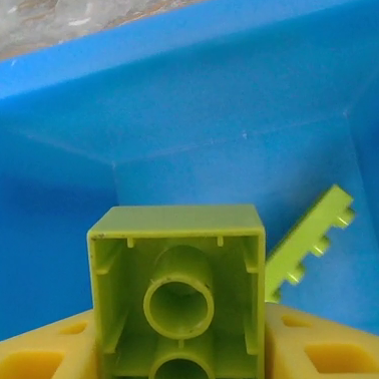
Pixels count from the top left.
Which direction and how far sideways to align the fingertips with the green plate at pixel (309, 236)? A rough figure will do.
right: 0.05 m
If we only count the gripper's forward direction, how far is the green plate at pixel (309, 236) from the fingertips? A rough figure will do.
approximately 0.07 m
